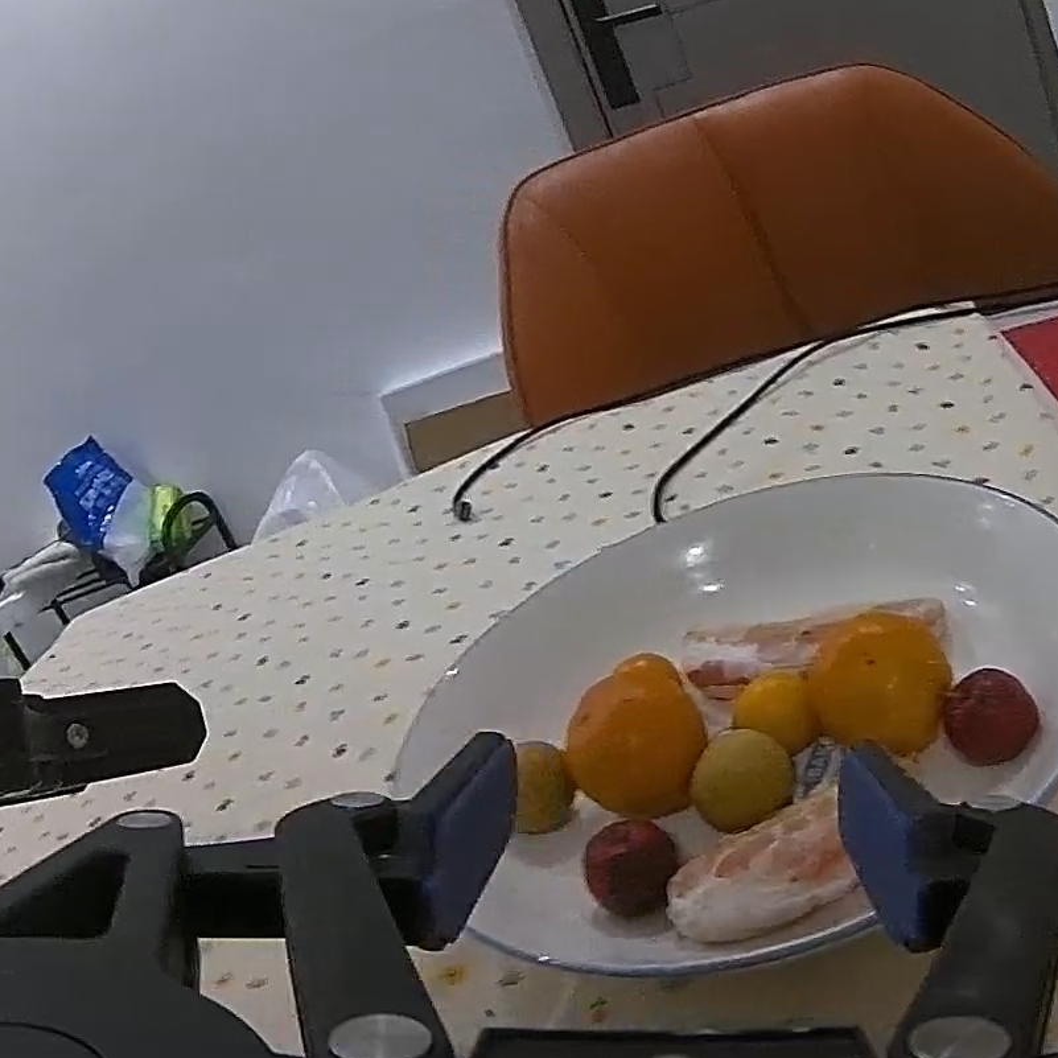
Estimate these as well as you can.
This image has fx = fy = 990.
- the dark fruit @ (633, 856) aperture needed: 2.3 centimetres
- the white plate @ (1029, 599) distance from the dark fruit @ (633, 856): 13.2 centimetres
